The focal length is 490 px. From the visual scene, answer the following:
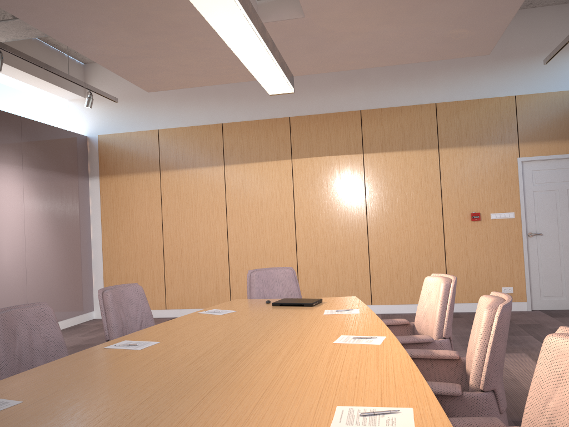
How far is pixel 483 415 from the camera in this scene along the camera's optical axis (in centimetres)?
203

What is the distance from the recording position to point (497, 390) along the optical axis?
209 centimetres

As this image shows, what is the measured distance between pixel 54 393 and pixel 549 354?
1728 millimetres

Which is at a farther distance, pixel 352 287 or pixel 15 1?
pixel 352 287

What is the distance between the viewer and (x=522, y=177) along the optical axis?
693 centimetres

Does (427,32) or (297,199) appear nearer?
(427,32)

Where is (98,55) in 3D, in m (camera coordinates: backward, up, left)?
(-4.80, 1.54, 1.82)

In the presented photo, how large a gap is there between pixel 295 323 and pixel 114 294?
1.47 metres

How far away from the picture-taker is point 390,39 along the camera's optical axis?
4.76 metres

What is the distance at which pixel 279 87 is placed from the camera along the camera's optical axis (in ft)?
12.4

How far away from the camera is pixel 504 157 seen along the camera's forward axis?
6.99 m

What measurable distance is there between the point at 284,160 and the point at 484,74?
10.4 ft

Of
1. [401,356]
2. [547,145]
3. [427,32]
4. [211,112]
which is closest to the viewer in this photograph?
[401,356]

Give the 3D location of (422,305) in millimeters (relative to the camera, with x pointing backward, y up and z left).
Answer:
(-3426, -639, -960)

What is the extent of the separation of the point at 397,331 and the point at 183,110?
5.61 meters

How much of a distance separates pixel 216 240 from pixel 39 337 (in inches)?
195

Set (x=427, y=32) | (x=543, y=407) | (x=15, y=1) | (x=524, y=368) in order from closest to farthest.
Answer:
(x=543, y=407) → (x=15, y=1) → (x=524, y=368) → (x=427, y=32)

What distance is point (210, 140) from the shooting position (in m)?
7.83

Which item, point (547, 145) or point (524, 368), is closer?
point (524, 368)

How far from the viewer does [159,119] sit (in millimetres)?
8010

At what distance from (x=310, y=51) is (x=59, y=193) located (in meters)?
4.61

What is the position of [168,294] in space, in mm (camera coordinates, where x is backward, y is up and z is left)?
(-7907, -1306, 1859)

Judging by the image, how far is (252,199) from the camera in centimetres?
768
